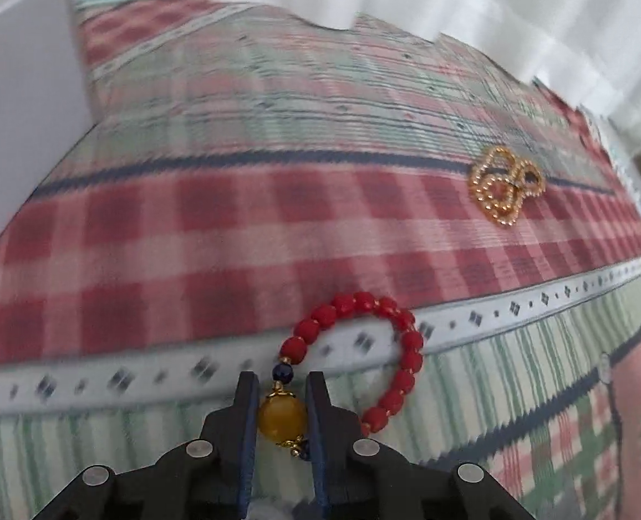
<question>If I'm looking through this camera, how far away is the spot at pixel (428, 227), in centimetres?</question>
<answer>17.8 centimetres</answer>
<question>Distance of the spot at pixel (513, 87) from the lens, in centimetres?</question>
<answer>35.2 centimetres</answer>
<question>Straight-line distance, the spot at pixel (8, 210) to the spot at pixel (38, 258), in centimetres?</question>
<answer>3.6 centimetres</answer>
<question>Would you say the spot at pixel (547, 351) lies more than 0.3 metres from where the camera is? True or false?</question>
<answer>false</answer>
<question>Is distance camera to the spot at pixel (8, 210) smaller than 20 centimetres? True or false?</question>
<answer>true</answer>
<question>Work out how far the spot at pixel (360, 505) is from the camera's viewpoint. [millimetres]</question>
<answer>62 millimetres</answer>
